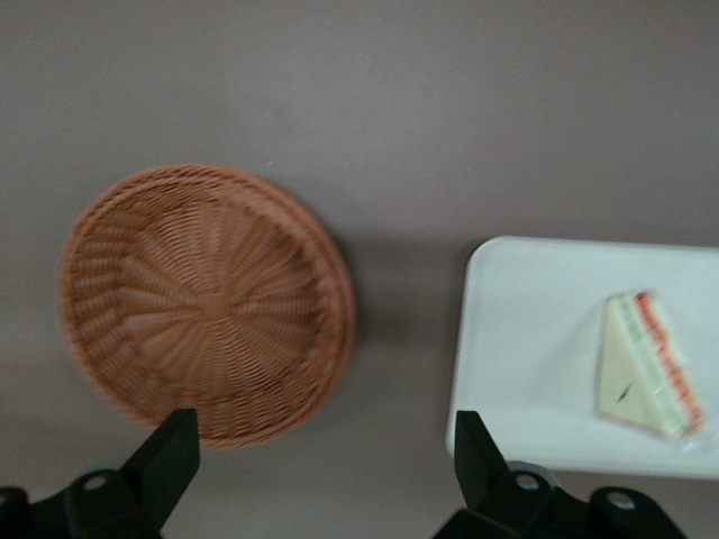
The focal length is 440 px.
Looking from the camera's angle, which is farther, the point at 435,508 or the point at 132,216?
the point at 435,508

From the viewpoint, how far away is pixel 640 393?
1.368ft

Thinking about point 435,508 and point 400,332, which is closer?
point 400,332

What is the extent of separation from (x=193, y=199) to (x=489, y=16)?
0.331 m

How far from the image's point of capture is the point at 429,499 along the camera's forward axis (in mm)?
529

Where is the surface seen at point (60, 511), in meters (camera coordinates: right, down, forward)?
(-0.069, 0.054, 0.099)

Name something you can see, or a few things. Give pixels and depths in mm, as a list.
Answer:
- sandwich (646, 365): 412 mm
- cream tray (528, 337): 475 mm
- reddish-brown wicker basket (202, 298): 461 mm

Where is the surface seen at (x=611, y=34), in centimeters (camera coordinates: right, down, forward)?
(23.2, -22.5, 40.4)

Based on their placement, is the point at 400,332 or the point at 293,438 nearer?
the point at 400,332

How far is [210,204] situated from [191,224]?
0.029 m

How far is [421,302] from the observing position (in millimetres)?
470

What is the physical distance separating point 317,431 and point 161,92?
40.0 cm

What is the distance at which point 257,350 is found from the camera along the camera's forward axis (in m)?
0.475

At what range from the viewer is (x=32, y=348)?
0.494 meters

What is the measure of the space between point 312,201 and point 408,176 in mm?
100

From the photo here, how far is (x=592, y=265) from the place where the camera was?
455 mm

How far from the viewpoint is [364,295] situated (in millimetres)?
469

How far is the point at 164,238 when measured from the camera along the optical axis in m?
0.448
